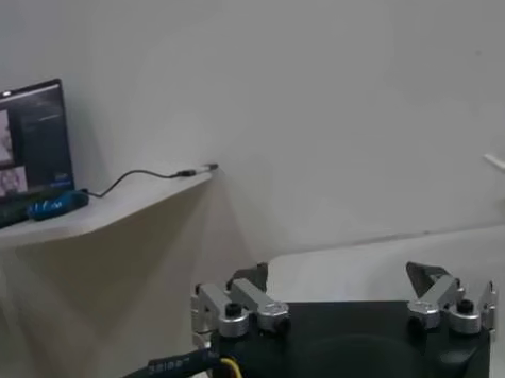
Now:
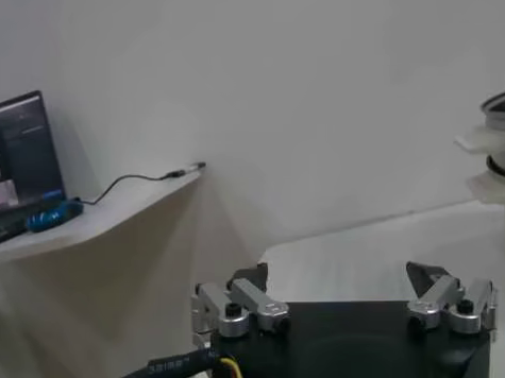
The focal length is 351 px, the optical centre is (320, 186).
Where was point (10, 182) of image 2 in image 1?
[21, 168]
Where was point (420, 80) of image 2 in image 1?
[447, 95]
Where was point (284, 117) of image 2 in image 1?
[302, 123]
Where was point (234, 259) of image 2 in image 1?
[237, 264]
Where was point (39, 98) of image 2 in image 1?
[59, 86]
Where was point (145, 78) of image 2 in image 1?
[165, 73]
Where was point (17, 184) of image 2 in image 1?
[28, 171]
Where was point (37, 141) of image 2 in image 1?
[52, 129]
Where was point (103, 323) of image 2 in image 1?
[99, 320]
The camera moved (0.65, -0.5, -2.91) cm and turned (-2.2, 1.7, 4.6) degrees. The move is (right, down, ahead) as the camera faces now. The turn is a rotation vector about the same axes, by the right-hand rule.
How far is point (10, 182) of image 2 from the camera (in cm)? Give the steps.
In image 1: (21, 168)
Lens distortion: small
Without the rotation = (21, 168) rotated by (2.2, -1.7, -4.6) degrees = (1, 179)
Parallax in x = 1 - 10 = -9 px, too small to triangulate
Depth: about 77.2 cm
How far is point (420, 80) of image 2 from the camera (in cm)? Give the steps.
In image 1: (447, 95)
Lens distortion: small
Without the rotation = (447, 95) rotated by (2.2, -1.7, -4.6) degrees = (428, 72)
Parallax in x = 428 - 420 = 8 px, too small to triangulate
Depth: about 66.9 cm
